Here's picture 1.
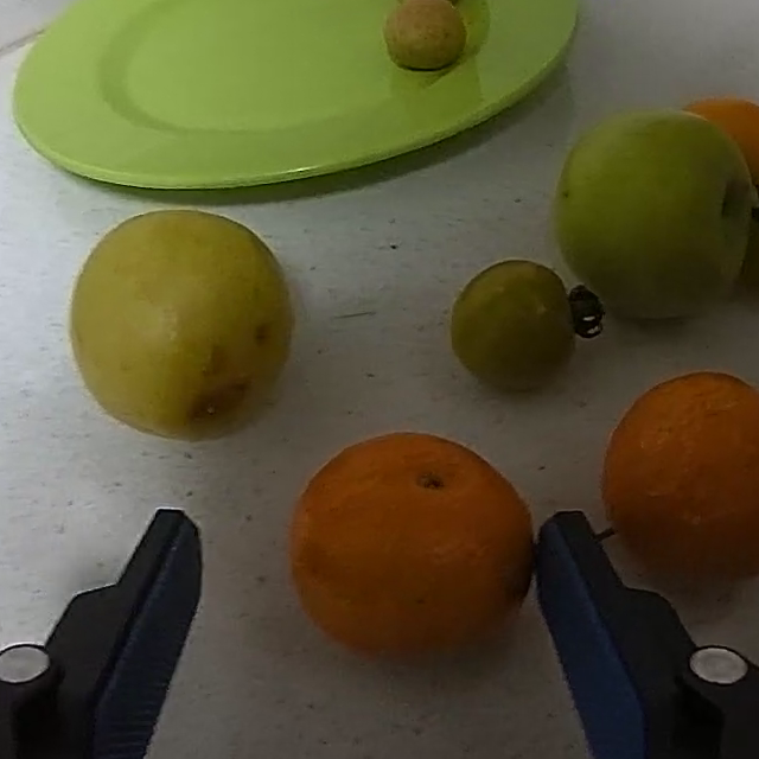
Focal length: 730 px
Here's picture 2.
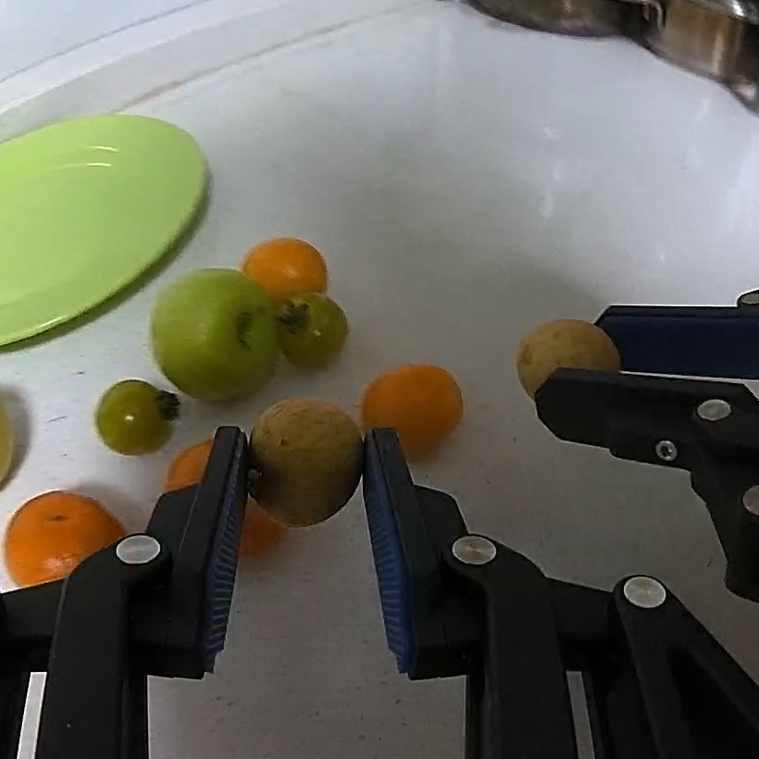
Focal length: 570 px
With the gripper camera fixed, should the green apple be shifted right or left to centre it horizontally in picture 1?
Left.
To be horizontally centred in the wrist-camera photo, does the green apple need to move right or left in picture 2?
Right.
